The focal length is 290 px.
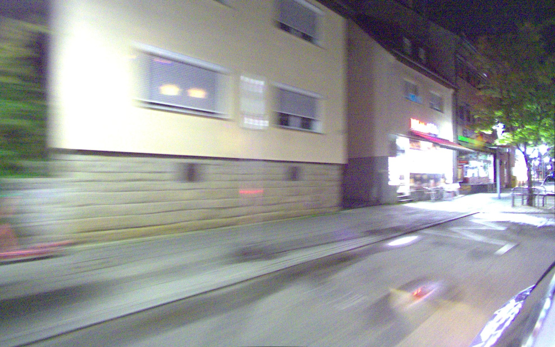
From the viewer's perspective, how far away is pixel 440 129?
16951mm

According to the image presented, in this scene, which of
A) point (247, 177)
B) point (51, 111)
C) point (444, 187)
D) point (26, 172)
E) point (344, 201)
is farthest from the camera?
point (444, 187)

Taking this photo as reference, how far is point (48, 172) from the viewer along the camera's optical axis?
5.46 metres

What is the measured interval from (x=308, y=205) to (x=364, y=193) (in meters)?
5.79

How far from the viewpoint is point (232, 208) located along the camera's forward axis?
7592 mm

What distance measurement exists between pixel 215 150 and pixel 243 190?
4.47 ft

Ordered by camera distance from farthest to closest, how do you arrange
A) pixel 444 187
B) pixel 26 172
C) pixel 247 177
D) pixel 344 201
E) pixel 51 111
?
1. pixel 444 187
2. pixel 344 201
3. pixel 247 177
4. pixel 51 111
5. pixel 26 172

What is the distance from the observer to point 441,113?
17.3 metres

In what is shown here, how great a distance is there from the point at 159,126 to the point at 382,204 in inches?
385

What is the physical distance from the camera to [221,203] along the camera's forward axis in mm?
7470

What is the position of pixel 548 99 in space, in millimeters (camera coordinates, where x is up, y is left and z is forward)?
(2838, -11419, 11930)

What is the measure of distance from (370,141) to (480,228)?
7.08 m

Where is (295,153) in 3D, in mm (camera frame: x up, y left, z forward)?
(507, -686, 9185)

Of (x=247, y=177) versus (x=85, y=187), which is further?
(x=247, y=177)

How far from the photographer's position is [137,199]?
6172 mm

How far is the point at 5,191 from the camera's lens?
4460 mm

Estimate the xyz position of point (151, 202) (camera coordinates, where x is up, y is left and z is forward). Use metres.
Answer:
(-0.69, 2.72, 6.37)

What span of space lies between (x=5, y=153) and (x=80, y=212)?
1.94 meters

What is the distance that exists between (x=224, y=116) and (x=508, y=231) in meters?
7.74

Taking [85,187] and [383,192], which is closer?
[85,187]

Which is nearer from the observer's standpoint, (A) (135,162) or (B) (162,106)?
(A) (135,162)

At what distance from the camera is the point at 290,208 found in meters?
9.11

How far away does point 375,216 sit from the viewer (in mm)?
9277
